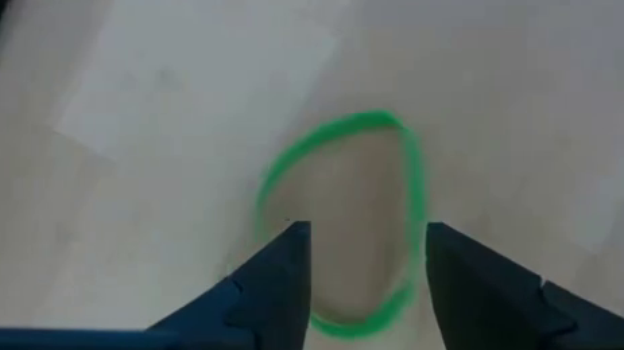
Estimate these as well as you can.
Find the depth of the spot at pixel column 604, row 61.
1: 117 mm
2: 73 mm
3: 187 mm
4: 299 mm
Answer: 1
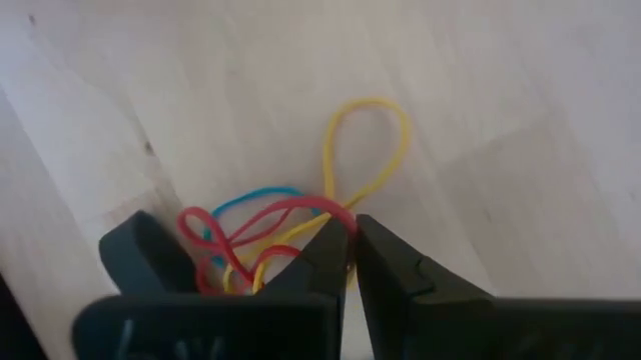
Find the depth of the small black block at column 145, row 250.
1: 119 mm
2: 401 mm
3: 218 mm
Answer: 1
